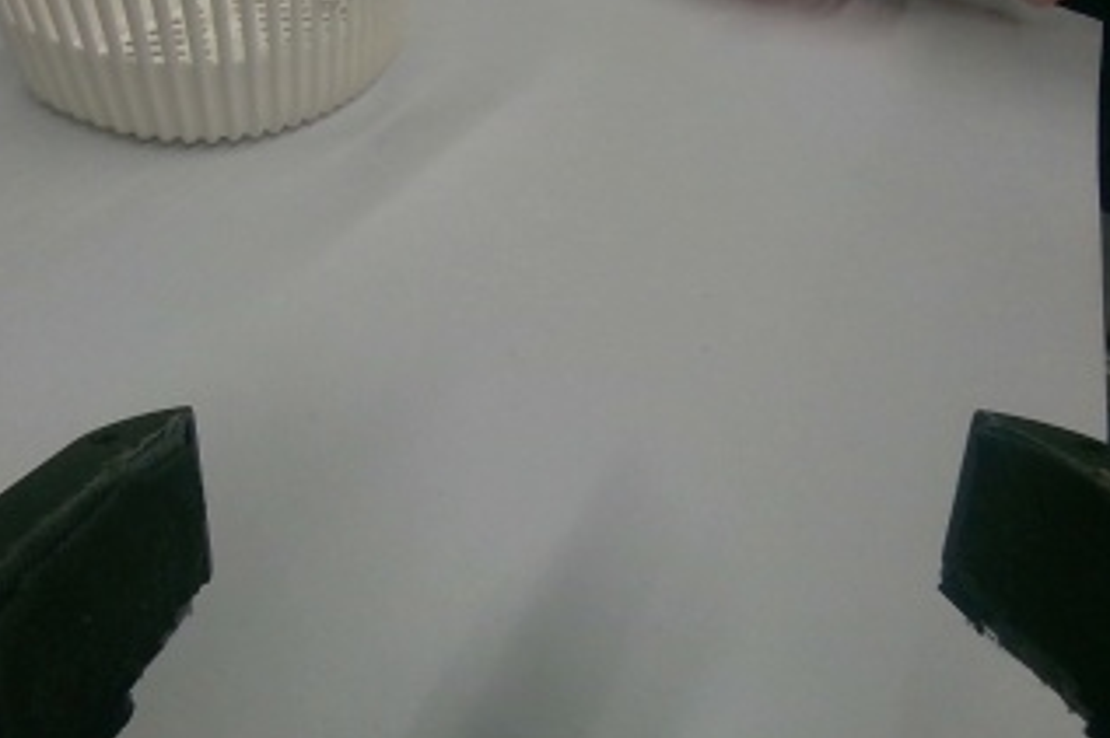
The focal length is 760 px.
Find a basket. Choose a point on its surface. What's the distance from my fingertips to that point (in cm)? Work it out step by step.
Where the fingertips would meet: pixel (572, 435), depth ≈ 11.4 cm
Basket: pixel (159, 68), depth ≈ 23.0 cm
Forward = object depth - fingertip depth = 23.0 - 11.4 = 11.6 cm
Right of the fingertips ≈ -11.6 cm
Down from the fingertips ≈ -10.4 cm
Distance = √(forward² + right² + down²) = √(11.6² + (-11.6)² + (-10.4)²) = 19.4 cm
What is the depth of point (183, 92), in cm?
23.7
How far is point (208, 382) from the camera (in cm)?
19.9
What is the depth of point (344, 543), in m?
0.177
